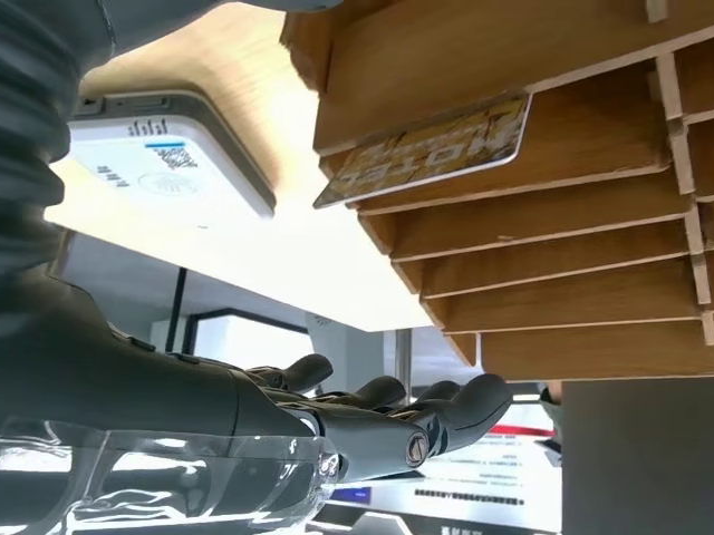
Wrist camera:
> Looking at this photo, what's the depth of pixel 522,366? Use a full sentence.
The distance from the camera to pixel 522,366 is 216 mm.
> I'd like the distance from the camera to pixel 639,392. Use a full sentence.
The depth of pixel 639,392 is 239 mm.
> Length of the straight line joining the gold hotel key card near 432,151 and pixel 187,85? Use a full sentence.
The Euclidean distance from the gold hotel key card near 432,151 to pixel 187,85 measures 184 mm.
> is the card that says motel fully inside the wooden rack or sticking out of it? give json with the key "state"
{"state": "sticking out"}
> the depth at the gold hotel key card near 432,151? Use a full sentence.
In camera coordinates, the gold hotel key card near 432,151 has a depth of 119 mm.
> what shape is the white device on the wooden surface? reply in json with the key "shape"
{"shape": "rounded rectangle"}
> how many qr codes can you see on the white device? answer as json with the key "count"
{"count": 1}
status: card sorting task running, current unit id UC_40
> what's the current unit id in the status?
the current unit id is UC_40.
